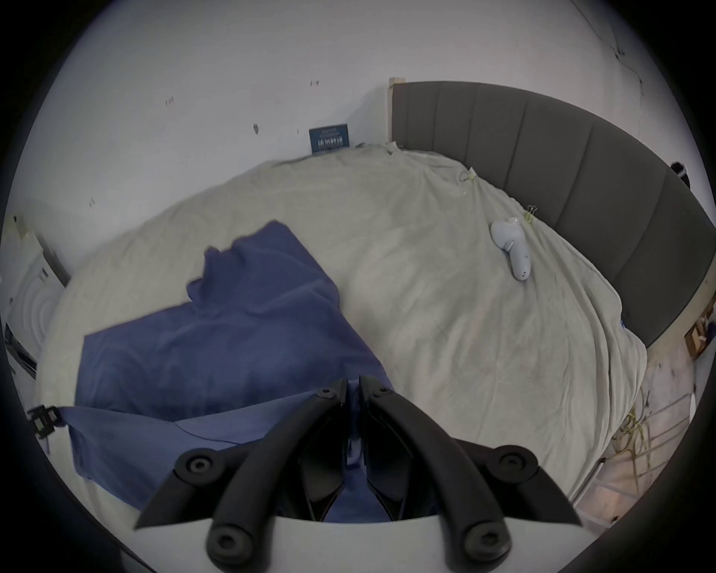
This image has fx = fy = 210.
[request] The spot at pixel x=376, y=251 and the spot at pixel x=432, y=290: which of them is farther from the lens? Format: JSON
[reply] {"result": "spot at pixel x=376, y=251"}
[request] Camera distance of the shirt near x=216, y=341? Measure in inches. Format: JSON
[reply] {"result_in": 8.3}
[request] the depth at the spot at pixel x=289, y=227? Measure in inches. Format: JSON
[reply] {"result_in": 14.4}
